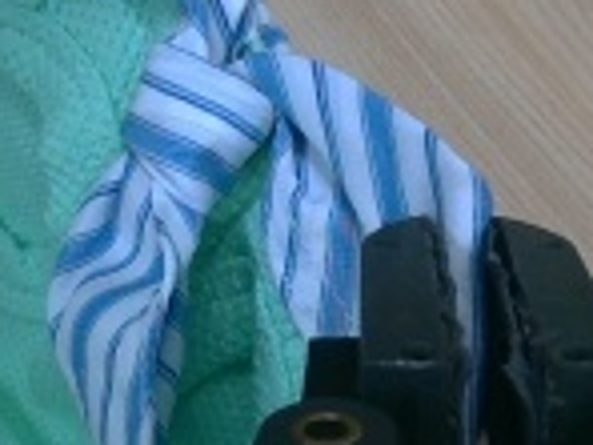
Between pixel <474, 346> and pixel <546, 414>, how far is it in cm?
Approx. 1.8 cm.
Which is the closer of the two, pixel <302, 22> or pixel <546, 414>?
Pixel <546, 414>.
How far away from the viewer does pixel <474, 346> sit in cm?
Approx. 9.0 cm.
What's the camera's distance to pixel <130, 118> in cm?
Approx. 10.8 cm.
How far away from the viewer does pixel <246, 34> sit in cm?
Approx. 11.6 cm.
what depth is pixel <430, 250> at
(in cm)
Approx. 8.9 cm.
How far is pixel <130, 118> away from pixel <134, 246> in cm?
Approx. 1.7 cm.
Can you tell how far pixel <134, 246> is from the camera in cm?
Approx. 10.1 cm.
